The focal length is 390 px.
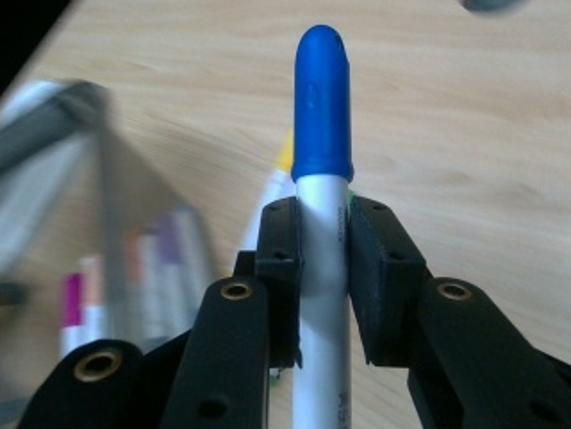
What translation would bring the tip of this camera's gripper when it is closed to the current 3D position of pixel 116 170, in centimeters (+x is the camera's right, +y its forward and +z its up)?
(-8.8, 6.9, 2.7)

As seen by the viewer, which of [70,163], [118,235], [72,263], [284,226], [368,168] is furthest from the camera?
[70,163]

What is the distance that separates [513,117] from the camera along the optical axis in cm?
25.3

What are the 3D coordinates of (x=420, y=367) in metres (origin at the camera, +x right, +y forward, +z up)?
(0.024, 0.069, -0.027)

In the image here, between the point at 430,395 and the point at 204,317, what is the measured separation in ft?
0.13

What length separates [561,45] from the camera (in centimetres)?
26.2

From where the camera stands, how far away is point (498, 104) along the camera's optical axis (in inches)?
10.25

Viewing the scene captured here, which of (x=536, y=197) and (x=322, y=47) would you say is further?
(x=536, y=197)

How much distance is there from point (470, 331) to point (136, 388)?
0.05 meters

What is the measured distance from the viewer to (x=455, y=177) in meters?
0.25

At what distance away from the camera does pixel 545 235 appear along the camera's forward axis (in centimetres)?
21.8

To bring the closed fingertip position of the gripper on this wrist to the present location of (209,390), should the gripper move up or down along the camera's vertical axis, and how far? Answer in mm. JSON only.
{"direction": "down", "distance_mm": 17}

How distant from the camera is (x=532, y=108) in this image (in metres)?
0.25

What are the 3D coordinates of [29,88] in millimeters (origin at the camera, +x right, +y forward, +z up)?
(-332, 498, 163)

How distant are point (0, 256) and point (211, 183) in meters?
0.24

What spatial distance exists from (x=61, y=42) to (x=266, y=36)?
0.34 meters

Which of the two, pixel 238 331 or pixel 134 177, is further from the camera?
pixel 134 177

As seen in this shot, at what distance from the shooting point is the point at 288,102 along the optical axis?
1.082 feet

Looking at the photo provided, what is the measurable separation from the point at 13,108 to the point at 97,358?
0.56 metres

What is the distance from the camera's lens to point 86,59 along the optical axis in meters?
0.49

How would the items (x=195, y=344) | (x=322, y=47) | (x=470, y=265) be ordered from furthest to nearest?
(x=470, y=265) → (x=322, y=47) → (x=195, y=344)

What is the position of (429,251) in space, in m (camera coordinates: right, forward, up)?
(0.088, 0.237, -0.022)

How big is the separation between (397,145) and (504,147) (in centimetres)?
6.7

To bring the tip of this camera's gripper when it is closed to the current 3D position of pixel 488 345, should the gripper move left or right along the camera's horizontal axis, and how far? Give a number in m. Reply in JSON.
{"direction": "right", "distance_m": 0.022}

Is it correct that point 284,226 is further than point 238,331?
Yes

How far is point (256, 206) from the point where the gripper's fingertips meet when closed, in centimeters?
18.8

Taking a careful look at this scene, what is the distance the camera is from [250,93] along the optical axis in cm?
35.1
